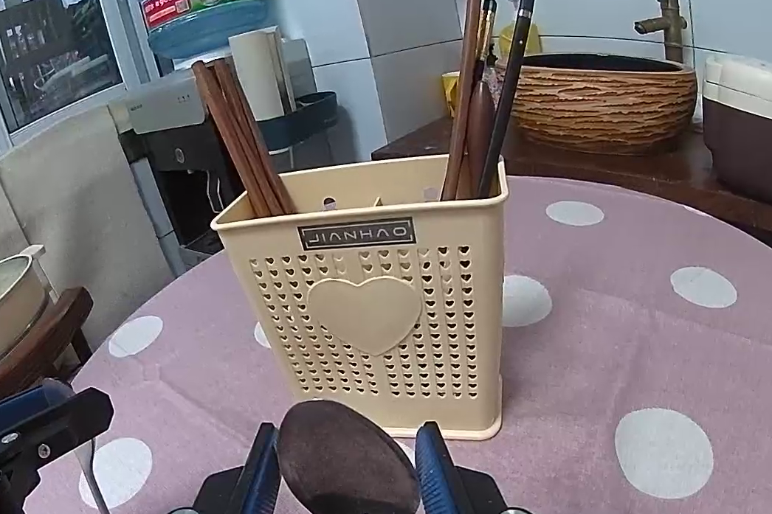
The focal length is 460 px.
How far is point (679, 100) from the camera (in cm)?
50.0
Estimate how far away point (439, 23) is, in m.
0.894
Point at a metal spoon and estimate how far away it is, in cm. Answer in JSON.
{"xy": [341, 464], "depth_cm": 11.9}
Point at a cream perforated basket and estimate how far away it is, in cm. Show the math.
Pixel: (378, 305)
Edges: (245, 291), (501, 298)
Size in the image = √((501 − 245)² + (298 − 291)²) = 256 px
Physical size ≈ 12.9 cm
Depth = focal length × physical size ÷ size in the image = 460 × 12.9 ÷ 256 = 23.2 cm
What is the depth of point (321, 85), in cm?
87.5
